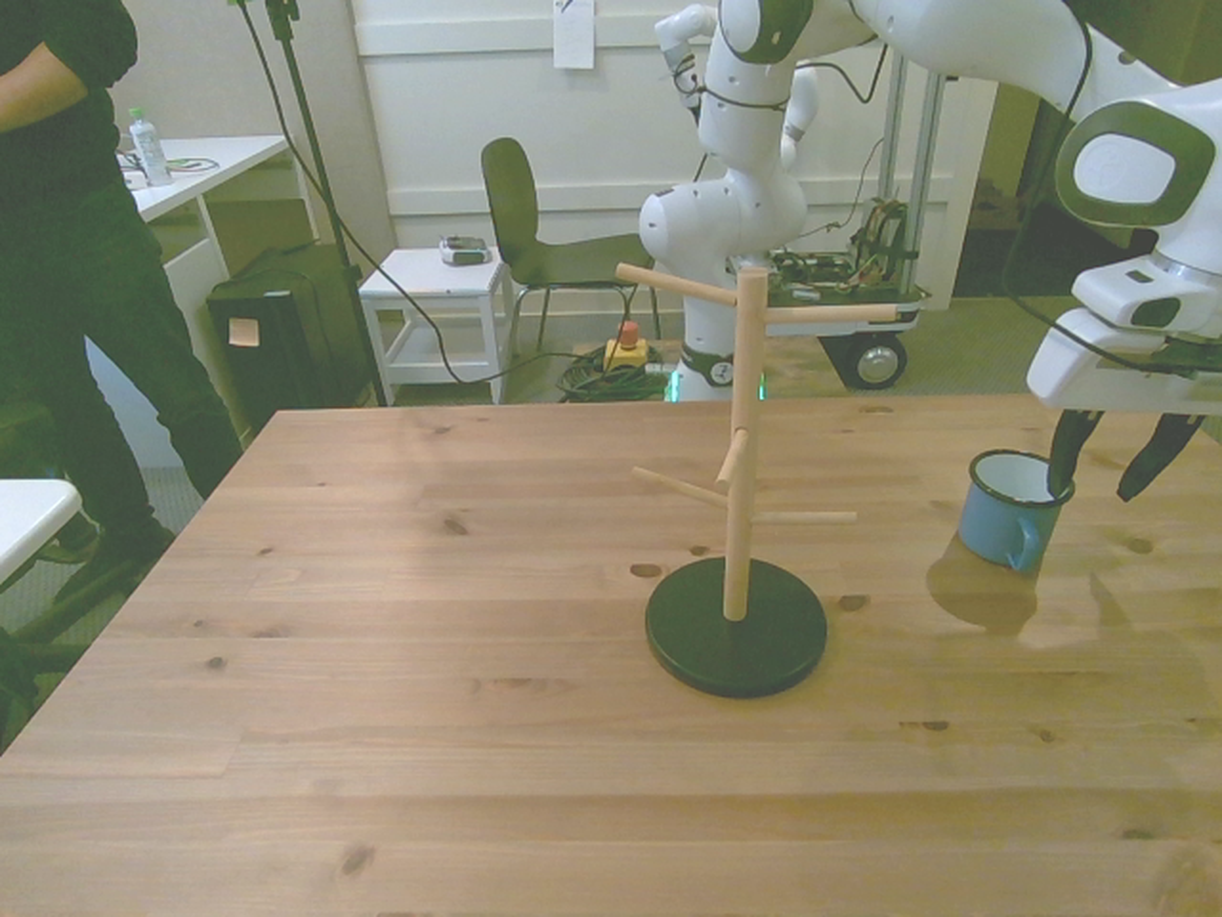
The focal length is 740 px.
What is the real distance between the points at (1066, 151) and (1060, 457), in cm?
25.2
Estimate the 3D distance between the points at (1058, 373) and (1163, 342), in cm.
7.9
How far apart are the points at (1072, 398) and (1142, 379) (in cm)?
5.5
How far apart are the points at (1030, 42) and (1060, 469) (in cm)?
38.0
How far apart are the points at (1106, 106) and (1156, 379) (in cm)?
21.5
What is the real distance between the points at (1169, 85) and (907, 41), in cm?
21.6
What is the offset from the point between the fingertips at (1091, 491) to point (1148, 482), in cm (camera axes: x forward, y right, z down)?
-1.7, 4.0, -0.9
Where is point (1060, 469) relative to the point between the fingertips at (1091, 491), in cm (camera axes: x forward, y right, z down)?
-3.0, -4.7, -2.2
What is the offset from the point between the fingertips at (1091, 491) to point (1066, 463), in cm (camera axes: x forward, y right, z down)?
-3.4, -4.4, -2.7
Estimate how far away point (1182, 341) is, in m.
0.565
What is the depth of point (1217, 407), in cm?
61.1
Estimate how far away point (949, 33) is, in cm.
64.2
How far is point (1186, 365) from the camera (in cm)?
58.9
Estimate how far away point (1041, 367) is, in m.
0.603
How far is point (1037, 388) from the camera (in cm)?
60.6
